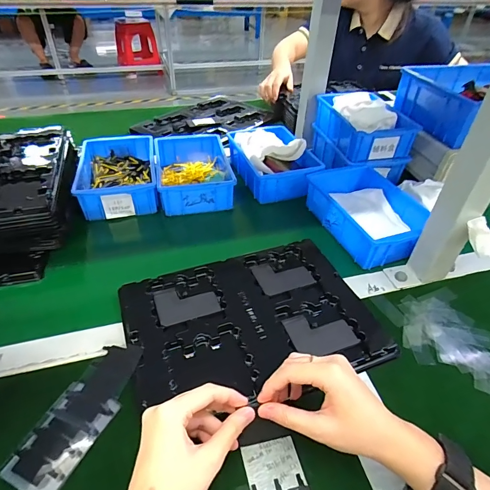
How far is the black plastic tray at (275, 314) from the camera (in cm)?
45.0
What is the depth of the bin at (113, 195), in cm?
68.9
